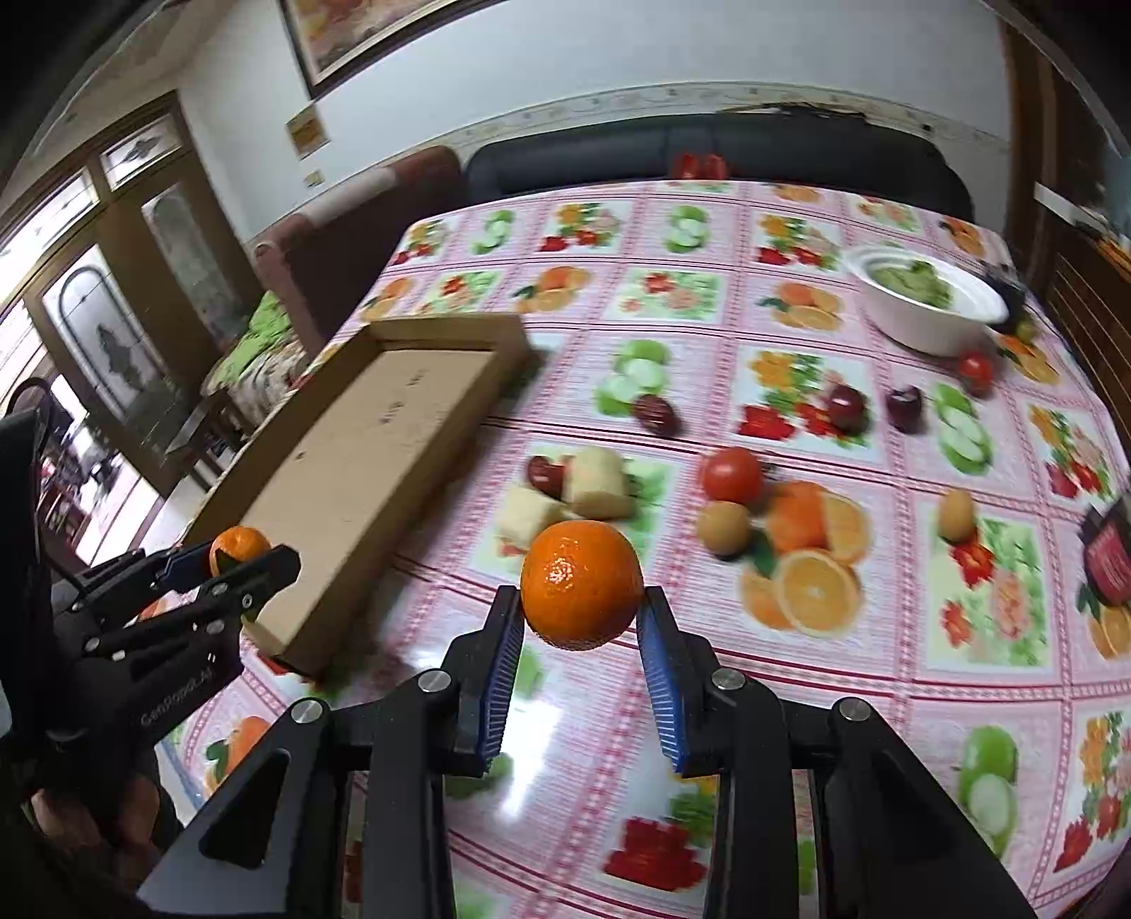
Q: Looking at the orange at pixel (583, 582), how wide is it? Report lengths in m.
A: About 0.031 meters.
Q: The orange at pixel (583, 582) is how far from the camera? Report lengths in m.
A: About 0.103 meters.
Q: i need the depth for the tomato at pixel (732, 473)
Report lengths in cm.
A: About 20.7 centimeters.
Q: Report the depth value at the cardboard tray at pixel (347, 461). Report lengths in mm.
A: About 312 millimeters.
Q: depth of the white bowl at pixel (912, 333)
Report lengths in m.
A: About 0.241 meters.
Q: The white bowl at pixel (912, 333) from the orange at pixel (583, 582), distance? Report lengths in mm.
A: About 320 millimeters.
